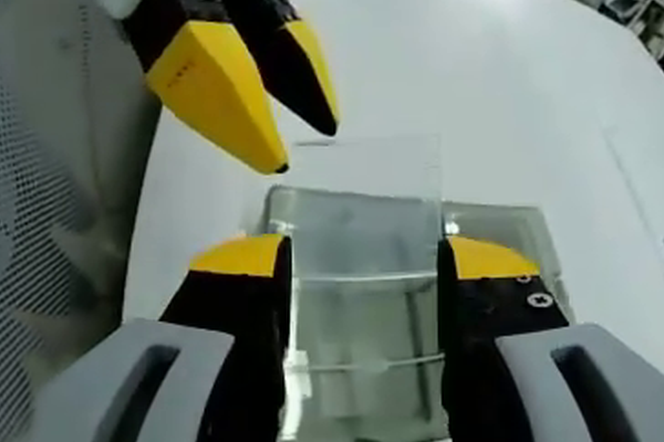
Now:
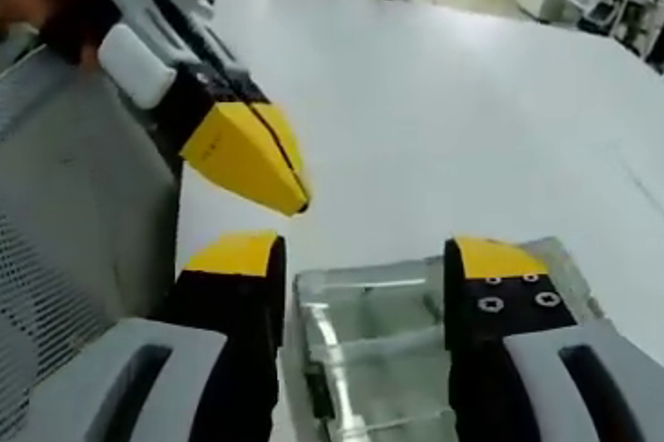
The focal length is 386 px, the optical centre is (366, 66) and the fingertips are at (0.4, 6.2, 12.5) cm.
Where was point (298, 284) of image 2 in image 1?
[271, 197]
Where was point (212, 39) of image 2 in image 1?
out of view
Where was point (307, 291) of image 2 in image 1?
[278, 207]
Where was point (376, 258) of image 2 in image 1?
[353, 187]
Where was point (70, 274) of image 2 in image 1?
[45, 159]
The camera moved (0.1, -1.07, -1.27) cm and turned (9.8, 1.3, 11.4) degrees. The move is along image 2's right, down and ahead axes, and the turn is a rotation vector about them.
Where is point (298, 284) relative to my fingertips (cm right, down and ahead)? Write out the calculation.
Same point in image 1: (271, 197)
Lens distortion: too large to triangulate
Depth by eye ≈ 20.5 cm
Right of the camera ≈ -4.1 cm
Down from the camera ≈ 13.2 cm
From the fingertips = (right, down, depth) − fingertips = (-4.1, 13.2, 20.5) − (0.4, 6.2, 12.5) = (-4.5, 7.0, 8.0) cm
Is that point where the fingertips would close? no
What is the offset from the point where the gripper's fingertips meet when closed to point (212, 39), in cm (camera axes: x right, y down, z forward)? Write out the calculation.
Same point in image 1: out of view, so can't triangulate
Depth by eye ≈ 18.1 cm
Right of the camera ≈ -7.6 cm
Down from the camera ≈ -1.3 cm
From the fingertips = (right, down, depth) − fingertips = (-7.6, -1.3, 18.1) − (0.4, 6.2, 12.5) = (-8.0, -7.5, 5.6) cm
Is that point where the fingertips would close? no
